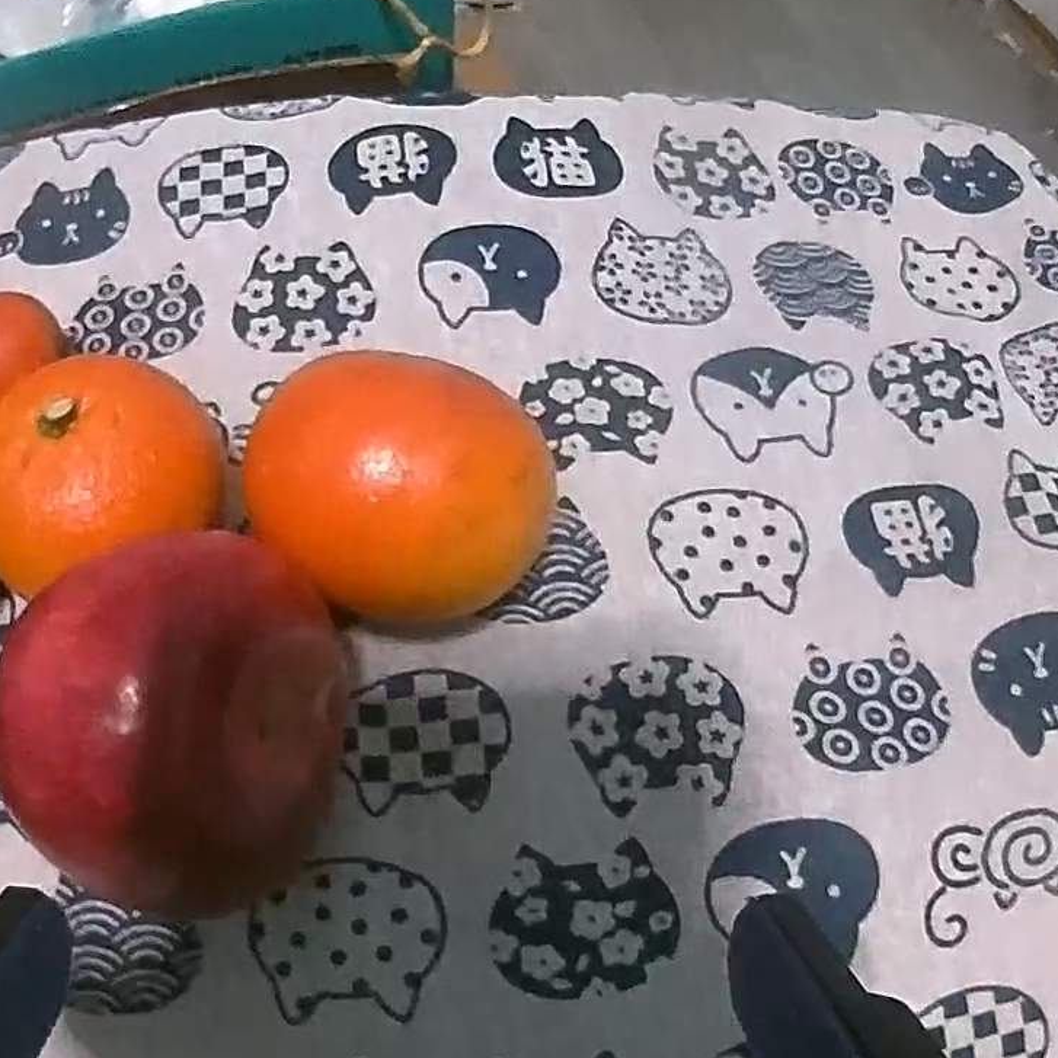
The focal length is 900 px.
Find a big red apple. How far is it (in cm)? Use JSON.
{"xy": [168, 690], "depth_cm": 13.9}
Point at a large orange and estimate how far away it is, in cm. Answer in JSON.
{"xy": [395, 473], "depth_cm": 16.8}
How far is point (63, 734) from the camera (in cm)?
13.8
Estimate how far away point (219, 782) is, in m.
0.14
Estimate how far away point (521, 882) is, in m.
0.19
